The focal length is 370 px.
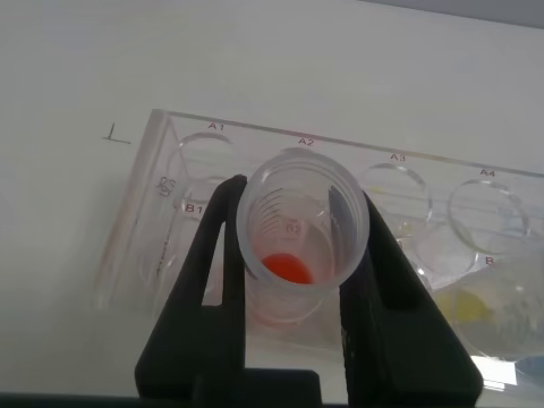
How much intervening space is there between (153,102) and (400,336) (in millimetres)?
214

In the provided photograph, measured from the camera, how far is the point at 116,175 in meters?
0.213

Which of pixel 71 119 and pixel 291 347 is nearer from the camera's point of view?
pixel 291 347

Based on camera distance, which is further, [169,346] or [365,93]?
[365,93]

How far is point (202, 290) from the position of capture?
0.082 m

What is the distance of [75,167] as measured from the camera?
0.701ft

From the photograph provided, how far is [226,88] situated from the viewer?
0.800 feet

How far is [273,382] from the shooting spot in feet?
0.207

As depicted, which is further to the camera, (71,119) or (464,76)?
(464,76)

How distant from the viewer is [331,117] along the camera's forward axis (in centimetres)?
24.0

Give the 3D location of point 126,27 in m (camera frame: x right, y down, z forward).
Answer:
(-0.105, -0.126, 0.260)

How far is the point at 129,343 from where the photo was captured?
17.7cm

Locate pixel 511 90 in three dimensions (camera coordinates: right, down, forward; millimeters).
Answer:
(165, -79, 259)

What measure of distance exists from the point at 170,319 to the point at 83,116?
0.654 feet

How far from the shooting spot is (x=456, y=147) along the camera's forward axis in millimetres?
237

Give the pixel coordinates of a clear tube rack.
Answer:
(195, 171)

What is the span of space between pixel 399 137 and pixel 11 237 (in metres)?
0.236

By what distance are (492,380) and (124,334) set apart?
0.183 meters
